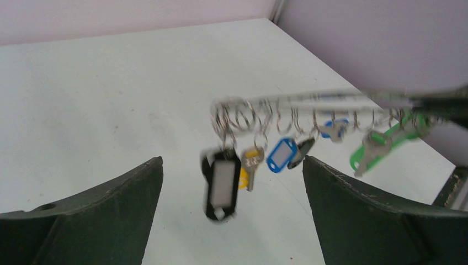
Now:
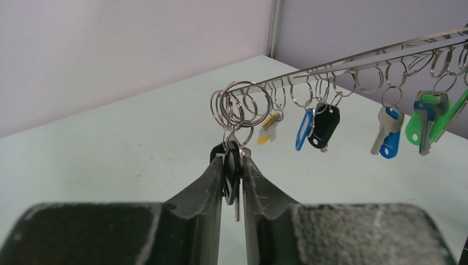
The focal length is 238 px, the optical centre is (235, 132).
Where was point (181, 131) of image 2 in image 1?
[168, 87]
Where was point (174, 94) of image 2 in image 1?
[165, 42]
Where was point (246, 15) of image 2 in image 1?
out of view
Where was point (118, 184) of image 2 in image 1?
[93, 132]
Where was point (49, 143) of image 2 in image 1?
[14, 69]
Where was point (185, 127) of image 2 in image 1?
[173, 83]
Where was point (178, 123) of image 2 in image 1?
[166, 77]
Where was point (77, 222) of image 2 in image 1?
on the gripper
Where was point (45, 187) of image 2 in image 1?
[7, 121]
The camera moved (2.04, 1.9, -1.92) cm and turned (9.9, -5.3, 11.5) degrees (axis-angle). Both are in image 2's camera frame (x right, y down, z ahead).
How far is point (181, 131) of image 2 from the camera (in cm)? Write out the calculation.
Match in image 1: (168, 87)
Lens distortion: small
With the camera's turn undone = (168, 87) rotated by (-9.9, 5.3, -11.5) degrees = (189, 140)
Disparity in y = 140 - 131 = 9 px, too small to triangulate
Estimated depth: about 52.7 cm
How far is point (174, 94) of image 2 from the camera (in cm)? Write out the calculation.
Match in image 1: (165, 42)
Lens distortion: small
With the camera's turn undone = (165, 42) rotated by (-9.9, 5.3, -11.5) degrees = (179, 100)
Disparity in y = 100 - 94 = 6 px, too small to triangulate
Estimated depth: about 64.8 cm
